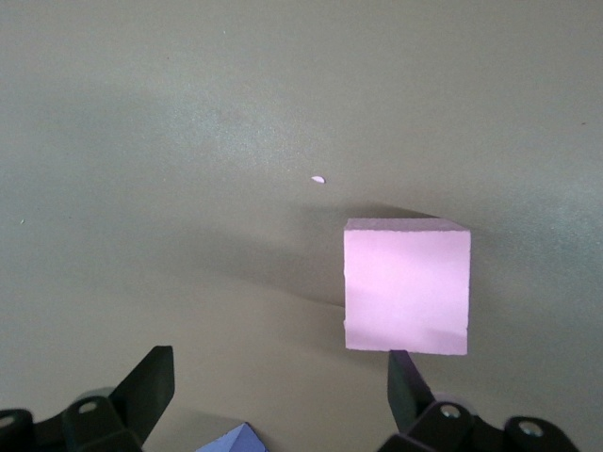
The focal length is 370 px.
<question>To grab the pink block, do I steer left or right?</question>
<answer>right</answer>
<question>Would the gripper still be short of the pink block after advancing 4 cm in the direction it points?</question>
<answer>no</answer>
